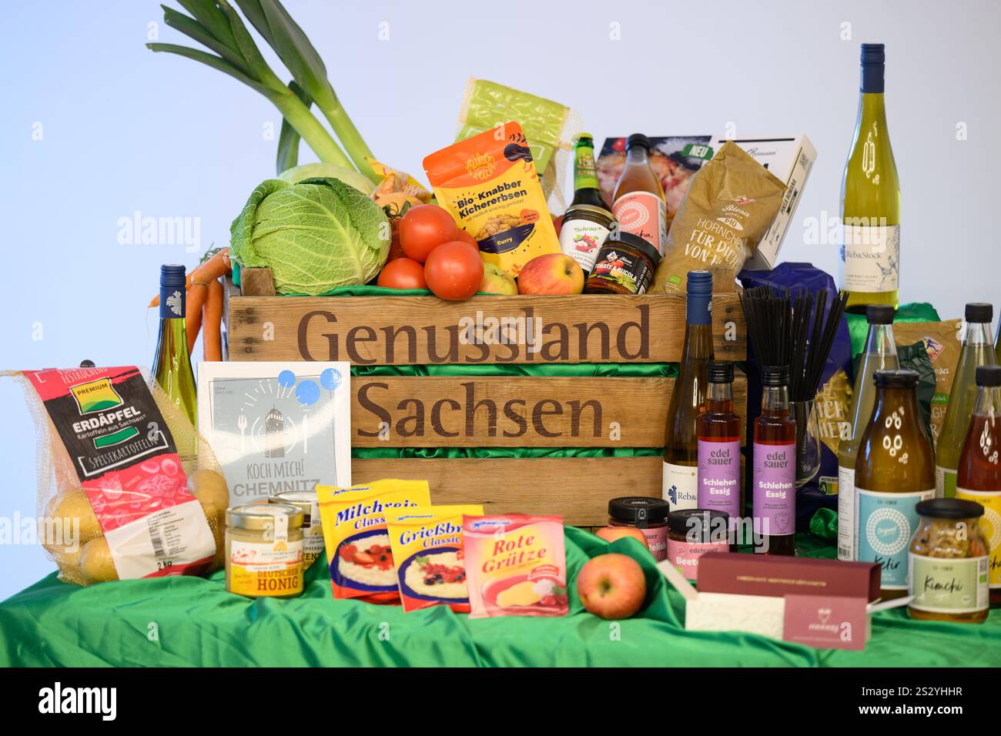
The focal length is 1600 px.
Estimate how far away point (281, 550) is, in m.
1.741
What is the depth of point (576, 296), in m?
1.965
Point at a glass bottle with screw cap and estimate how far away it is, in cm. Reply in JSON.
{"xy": [860, 416], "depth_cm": 185.0}
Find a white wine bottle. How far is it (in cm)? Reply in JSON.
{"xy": [871, 197], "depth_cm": 207.4}
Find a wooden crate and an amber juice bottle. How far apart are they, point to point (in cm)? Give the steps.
Wooden crate: at (497, 396), depth ≈ 197.6 cm
Amber juice bottle: at (893, 479), depth ≈ 171.8 cm
Difference in the image plane ≈ 43.4 cm
Depth difference = 197.6 − 171.8 = 25.8 cm
Distance = √(difference in the image plane² + depth difference²) = √(43.4² + 25.8²) = 50.5 cm
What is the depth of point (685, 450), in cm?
192.9
